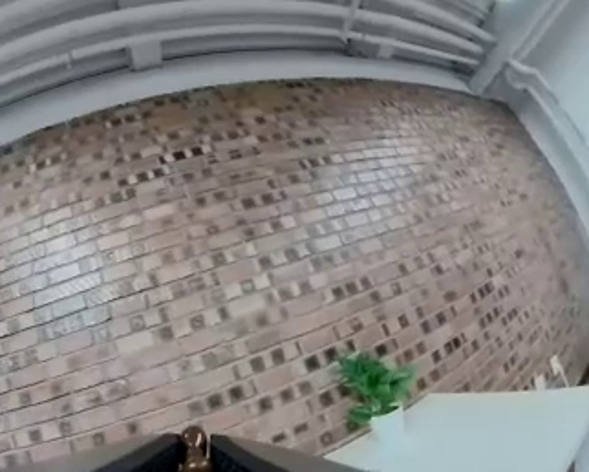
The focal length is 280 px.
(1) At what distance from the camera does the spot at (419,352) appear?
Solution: About 99.7 centimetres
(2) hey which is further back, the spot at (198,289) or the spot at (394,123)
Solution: The spot at (394,123)
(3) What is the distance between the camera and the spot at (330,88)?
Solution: About 161.6 centimetres
